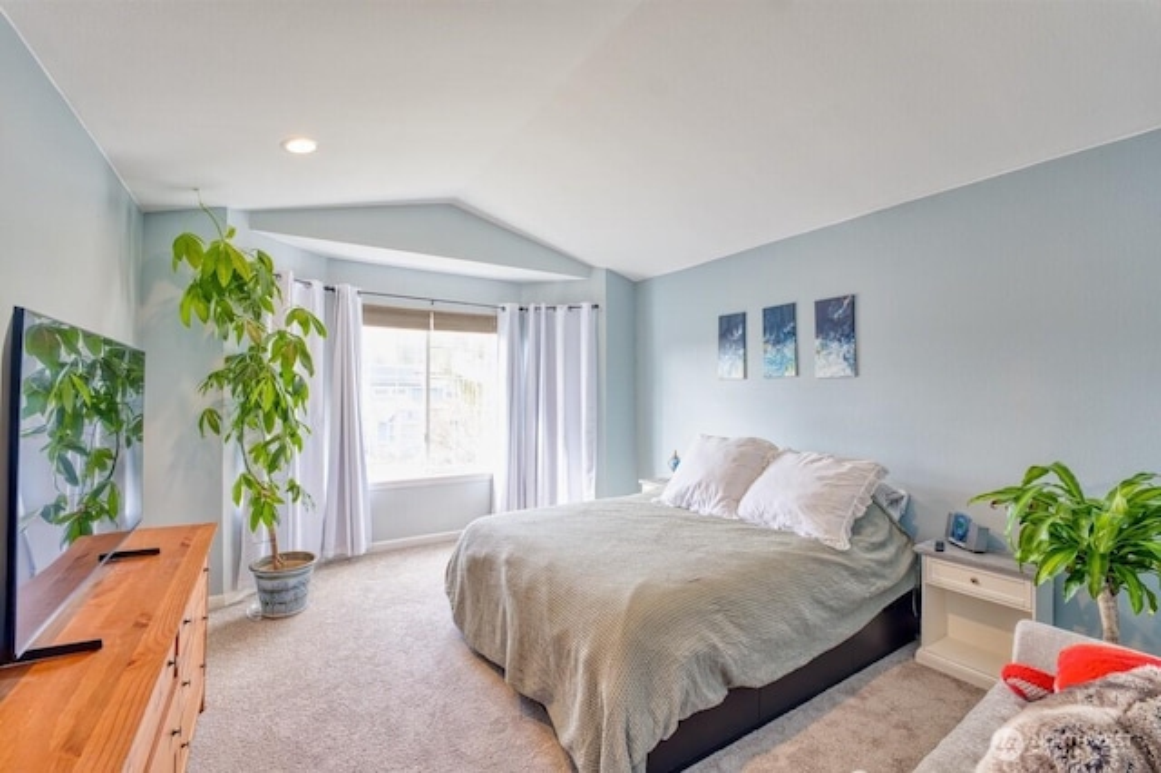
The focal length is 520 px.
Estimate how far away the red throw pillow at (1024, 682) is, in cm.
135.4
